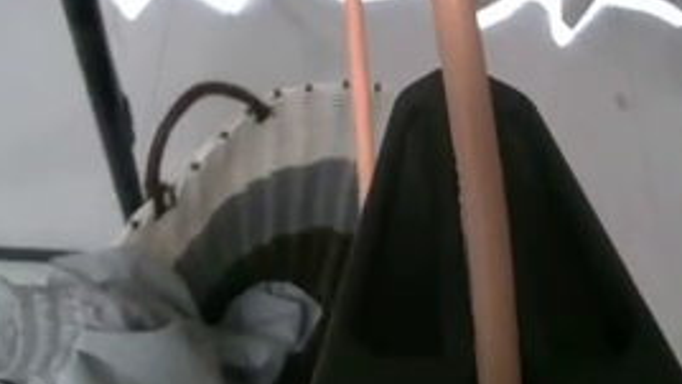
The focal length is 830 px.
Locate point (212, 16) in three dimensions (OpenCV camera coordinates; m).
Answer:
(-0.222, -0.308, 1.428)

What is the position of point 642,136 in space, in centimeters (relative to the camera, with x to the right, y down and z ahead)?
(52.8, -9.9, 140.4)

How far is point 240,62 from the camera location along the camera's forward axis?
139.0cm

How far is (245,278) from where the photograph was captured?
108.0cm

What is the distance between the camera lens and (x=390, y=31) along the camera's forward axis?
144.6 cm

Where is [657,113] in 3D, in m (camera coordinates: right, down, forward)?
(0.567, -0.142, 1.429)

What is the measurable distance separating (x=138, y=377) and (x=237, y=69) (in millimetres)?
784

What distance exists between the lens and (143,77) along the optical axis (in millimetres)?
1356

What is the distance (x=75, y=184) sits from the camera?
1.26 m

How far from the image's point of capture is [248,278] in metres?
1.09

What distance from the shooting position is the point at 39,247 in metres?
1.21

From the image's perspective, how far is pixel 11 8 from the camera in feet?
4.57

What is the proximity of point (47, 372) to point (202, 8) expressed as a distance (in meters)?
0.91

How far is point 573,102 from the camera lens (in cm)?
142.3
